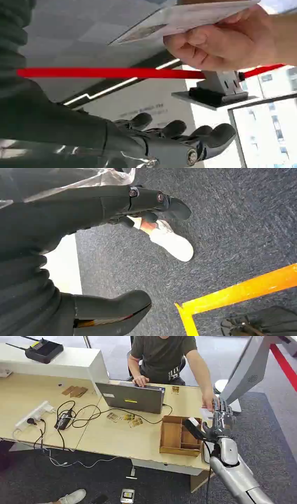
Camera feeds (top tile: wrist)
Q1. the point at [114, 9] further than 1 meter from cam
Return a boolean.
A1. True

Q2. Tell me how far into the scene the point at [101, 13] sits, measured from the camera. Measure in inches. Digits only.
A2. 77.9

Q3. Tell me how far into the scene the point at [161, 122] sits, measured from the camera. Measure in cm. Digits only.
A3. 330.0

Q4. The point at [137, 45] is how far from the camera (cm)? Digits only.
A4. 297.6

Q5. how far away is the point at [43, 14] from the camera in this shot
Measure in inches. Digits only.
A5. 73.8

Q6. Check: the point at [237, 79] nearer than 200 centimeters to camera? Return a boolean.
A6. True

